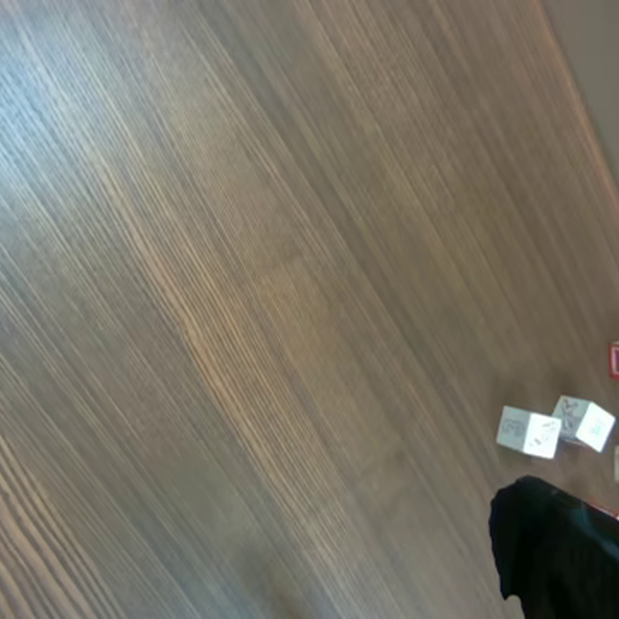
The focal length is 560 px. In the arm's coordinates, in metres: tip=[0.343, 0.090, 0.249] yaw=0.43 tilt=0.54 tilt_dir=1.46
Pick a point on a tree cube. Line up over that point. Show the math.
Tree cube: pixel (530, 430)
Spot straight below the gripper: (111, 362)
Offset right in the picture ≈ 0.302 m
Offset up in the picture ≈ -0.052 m
Picture right, in the arm's axes = (cos(yaw), sin(yaw)) = (cos(0.43), sin(0.43)) = (0.909, 0.417)
Picture up, in the arm's axes = (-sin(yaw), cos(yaw)) = (-0.417, 0.909)
Move = offset right × picture right + offset up × picture up = 0.302 × (0.909, 0.417) + (-0.052) × (-0.417, 0.909) = (0.296, 0.079) m
Target = tip + move = (0.343, 0.090) + (0.296, 0.079) = (0.639, 0.169) m
Length of the move = √(0.296² + 0.079²) = 0.306 m
Lined up to begin with (within 0.02 m)? 0.306 ≥ 0.02, so no
